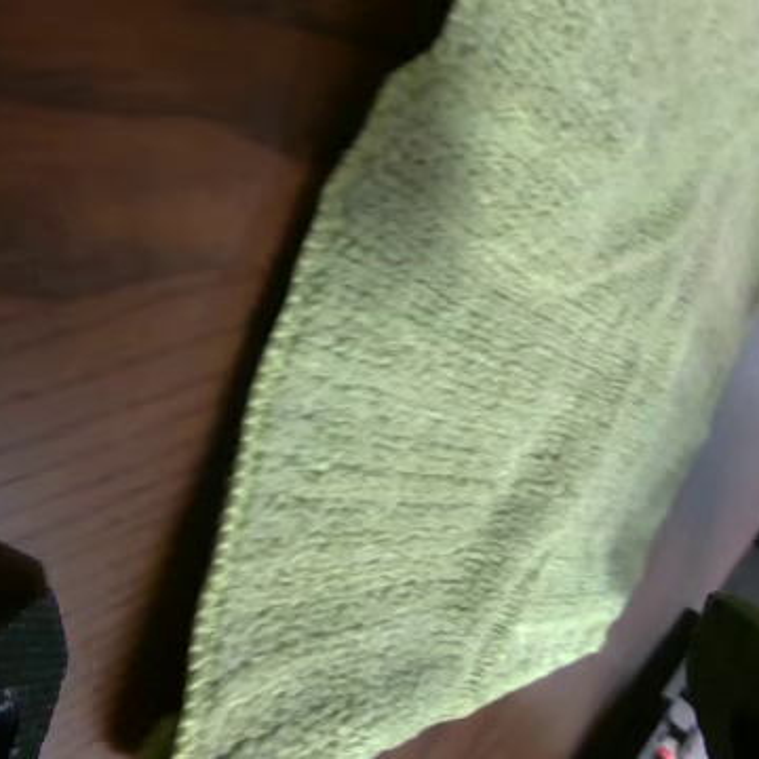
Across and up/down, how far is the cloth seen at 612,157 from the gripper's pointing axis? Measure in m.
You'd move 0.057 meters to the right and 0.049 meters up.
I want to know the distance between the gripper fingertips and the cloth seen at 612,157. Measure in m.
That's about 0.120 meters.
